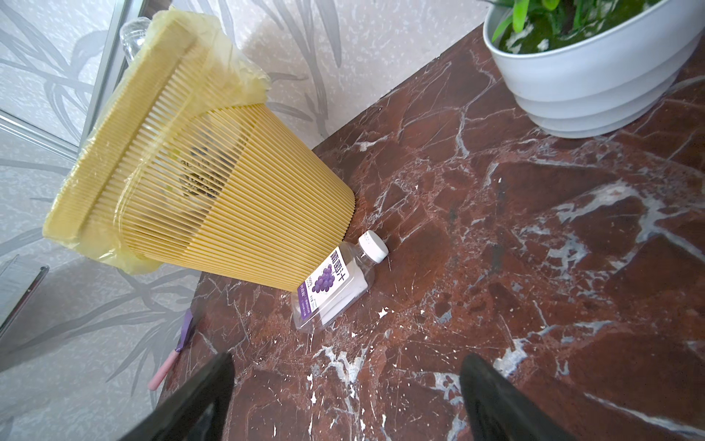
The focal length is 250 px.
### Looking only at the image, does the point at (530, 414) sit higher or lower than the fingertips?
Lower

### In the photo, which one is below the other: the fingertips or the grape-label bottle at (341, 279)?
The fingertips

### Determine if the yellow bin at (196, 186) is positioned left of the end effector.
Yes

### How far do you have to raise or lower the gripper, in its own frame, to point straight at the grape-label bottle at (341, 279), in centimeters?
11.6 down

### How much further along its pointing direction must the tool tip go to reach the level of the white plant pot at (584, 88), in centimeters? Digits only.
13.8

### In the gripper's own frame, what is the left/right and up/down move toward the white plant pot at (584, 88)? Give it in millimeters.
177 right, 88 up

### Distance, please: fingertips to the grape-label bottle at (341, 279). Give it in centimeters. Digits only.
22.2

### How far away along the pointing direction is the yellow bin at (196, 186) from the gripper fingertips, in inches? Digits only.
7.2

